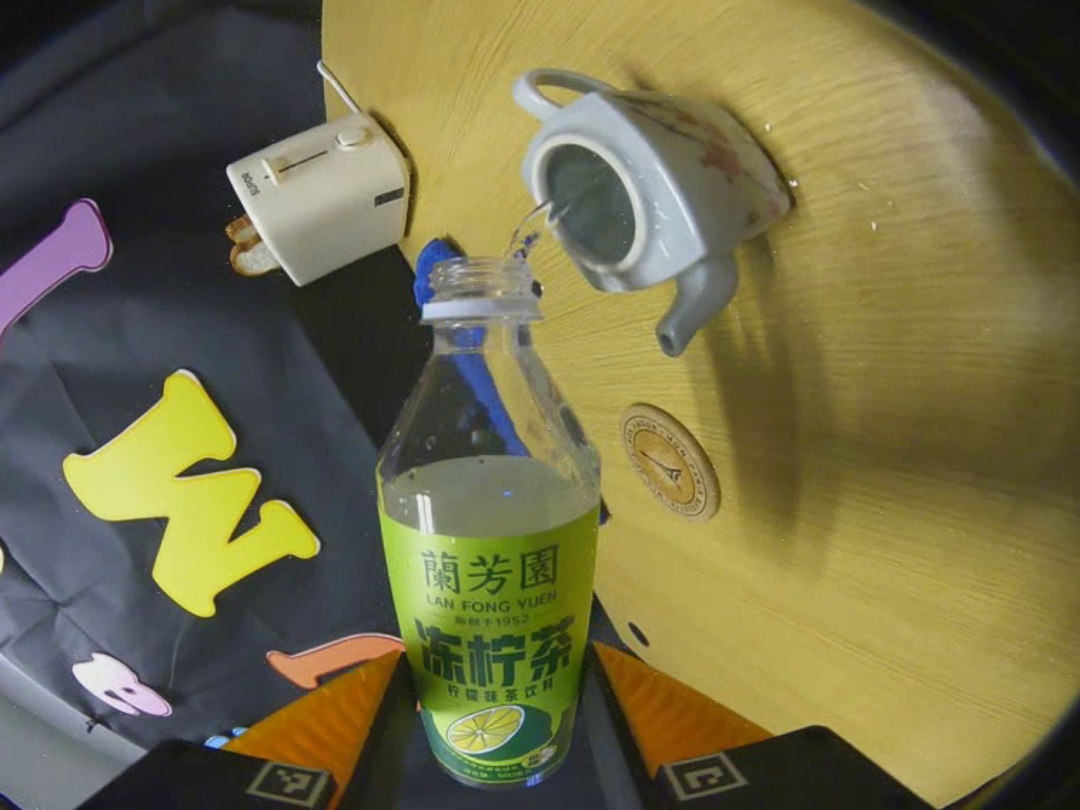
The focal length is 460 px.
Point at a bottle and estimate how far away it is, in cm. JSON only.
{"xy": [487, 465], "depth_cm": 9.3}
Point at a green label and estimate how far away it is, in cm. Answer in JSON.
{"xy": [494, 593], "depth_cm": 9.4}
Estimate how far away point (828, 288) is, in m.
0.111
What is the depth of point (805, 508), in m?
0.183
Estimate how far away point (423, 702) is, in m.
0.120
